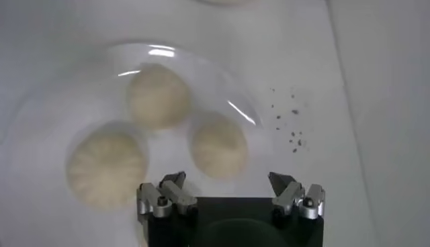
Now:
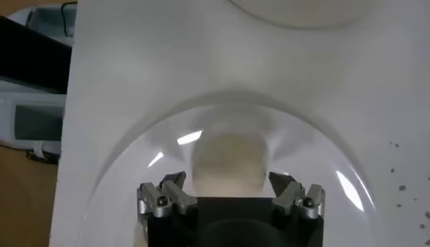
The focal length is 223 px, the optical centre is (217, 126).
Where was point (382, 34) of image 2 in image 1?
[258, 20]
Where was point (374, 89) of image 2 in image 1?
[256, 54]
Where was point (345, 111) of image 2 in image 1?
[240, 66]
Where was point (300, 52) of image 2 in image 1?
[207, 23]
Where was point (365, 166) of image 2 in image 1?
[256, 104]
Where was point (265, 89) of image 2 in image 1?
[183, 46]
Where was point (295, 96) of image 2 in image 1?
[206, 53]
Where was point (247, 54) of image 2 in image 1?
[167, 18]
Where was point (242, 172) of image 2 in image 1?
[170, 106]
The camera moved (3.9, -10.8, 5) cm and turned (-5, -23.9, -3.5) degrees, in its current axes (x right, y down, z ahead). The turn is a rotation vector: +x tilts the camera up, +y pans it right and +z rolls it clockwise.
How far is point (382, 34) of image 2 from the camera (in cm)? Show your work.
Same point in image 1: (258, 20)
Lens distortion: small
Corrected for the turn = (258, 20) rotated by (5, 23.9, 3.5) degrees = (385, -24)
Disparity in y = -24 - 34 = -58 px
Pixels from centre = -24 - 126 = -150 px
Depth = (focal length * move down - pixels from centre * move ahead) / disparity = (223 * (-10.8) - (-150) * 5) / (-58) = (-2408.4 - (-750)) / (-58) = -1658.4 / (-58) = 28.6 cm
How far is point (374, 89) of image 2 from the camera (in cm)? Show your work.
Same point in image 1: (256, 54)
Lens distortion: small
Corrected for the turn = (256, 54) rotated by (5, 23.9, 3.5) degrees = (377, 21)
Disparity in y = 21 - 89 = -68 px
Pixels from centre = 21 - 126 = -105 px
Depth = (focal length * move down - pixels from centre * move ahead) / disparity = (223 * (-10.8) - (-105) * 5) / (-68) = (-2408.4 - (-525)) / (-68) = -1883.4 / (-68) = 27.7 cm
